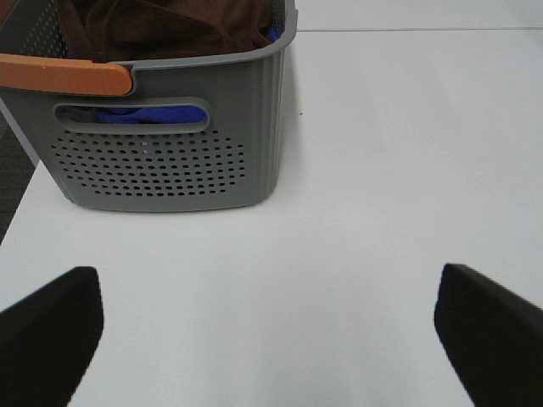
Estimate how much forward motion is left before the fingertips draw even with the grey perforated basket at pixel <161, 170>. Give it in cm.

Looks like 26.7 centimeters.

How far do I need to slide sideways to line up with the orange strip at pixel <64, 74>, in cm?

About 14.0 centimeters to the left, I think.

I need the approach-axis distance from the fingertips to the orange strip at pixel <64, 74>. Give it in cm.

20.3 centimeters more.

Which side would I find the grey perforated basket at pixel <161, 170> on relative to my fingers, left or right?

Hmm, left.

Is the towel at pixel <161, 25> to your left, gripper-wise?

yes

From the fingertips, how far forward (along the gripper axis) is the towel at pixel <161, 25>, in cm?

Around 38.4 centimeters forward.

